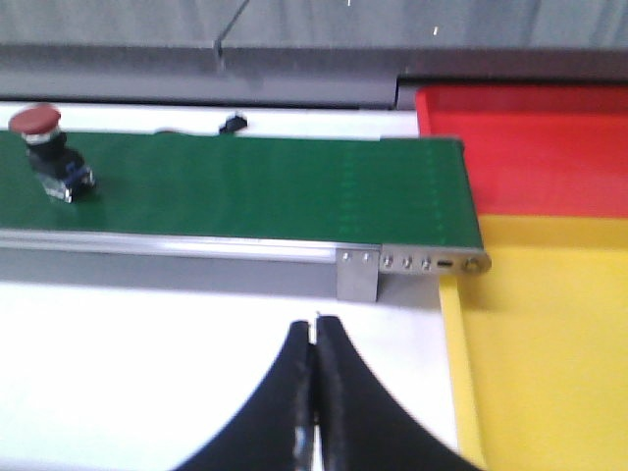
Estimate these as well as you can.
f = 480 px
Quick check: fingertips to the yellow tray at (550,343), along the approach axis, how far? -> 22.1 centimeters
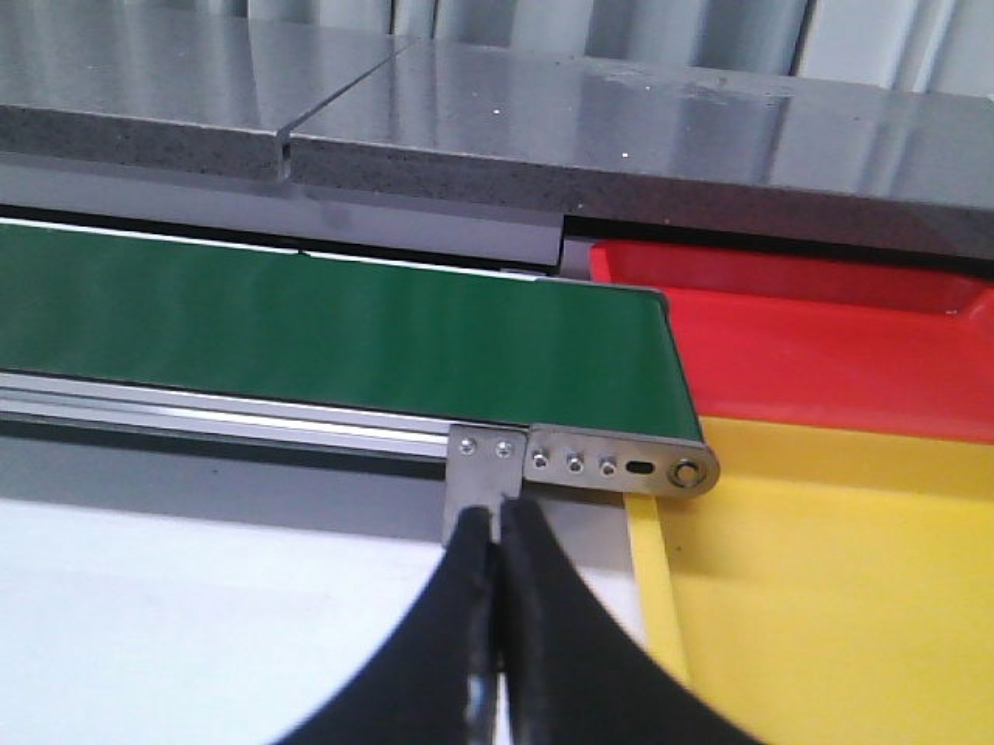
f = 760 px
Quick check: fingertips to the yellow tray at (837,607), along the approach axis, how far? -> 18.1 centimeters
